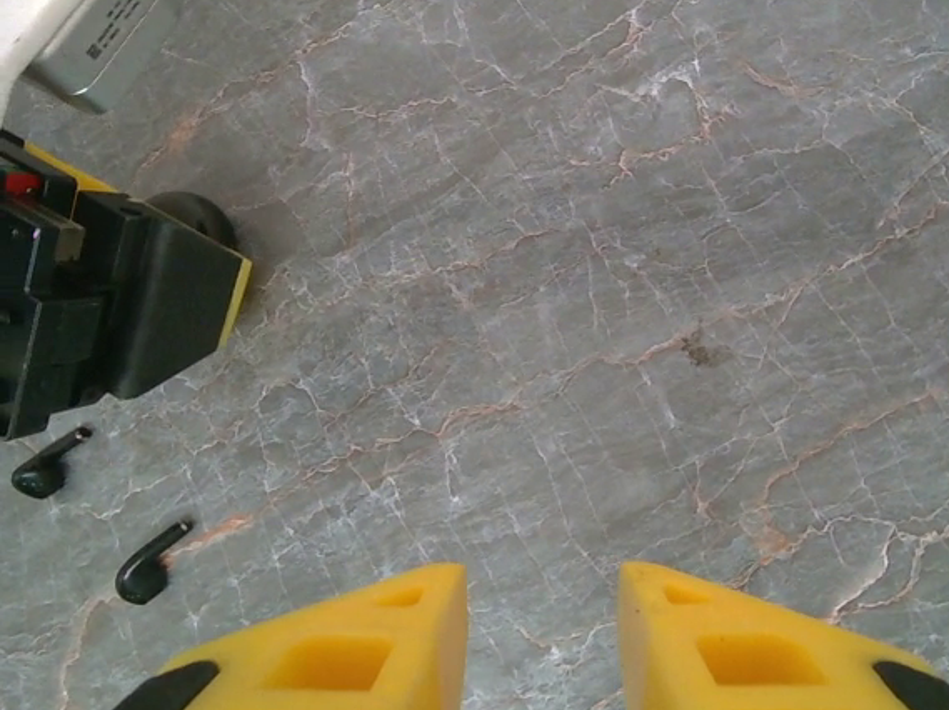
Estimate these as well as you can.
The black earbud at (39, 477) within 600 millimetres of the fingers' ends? Yes
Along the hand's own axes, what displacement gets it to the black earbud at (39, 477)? Left 199 millimetres, down 86 millimetres, forward 138 millimetres
